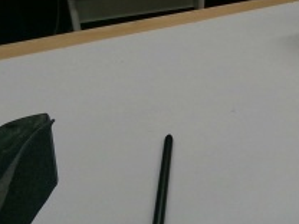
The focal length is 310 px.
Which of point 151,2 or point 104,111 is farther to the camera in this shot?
point 151,2

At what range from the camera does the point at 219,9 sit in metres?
0.578

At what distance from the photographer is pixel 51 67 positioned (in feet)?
1.267

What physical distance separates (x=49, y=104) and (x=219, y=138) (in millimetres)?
172

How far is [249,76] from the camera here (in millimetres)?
346

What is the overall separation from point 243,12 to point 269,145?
13.03 inches

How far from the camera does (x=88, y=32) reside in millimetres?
520

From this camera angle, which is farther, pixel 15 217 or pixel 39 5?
pixel 39 5

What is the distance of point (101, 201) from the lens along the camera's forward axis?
22.1 centimetres

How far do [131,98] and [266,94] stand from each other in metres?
0.140

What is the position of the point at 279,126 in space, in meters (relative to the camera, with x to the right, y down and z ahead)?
(0.118, 0.014, 0.273)

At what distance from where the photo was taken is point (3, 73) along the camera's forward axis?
0.377 metres

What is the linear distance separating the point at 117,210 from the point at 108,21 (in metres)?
1.669

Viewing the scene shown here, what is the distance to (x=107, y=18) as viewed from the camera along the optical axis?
5.718ft

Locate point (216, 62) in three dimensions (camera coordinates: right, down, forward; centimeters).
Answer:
(8.2, -6.1, 37.7)

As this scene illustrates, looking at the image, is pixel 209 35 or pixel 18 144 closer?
pixel 18 144

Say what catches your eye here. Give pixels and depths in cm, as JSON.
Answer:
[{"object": "pen", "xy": [161, 196], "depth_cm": 21.5}]

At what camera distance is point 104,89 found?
0.339 meters
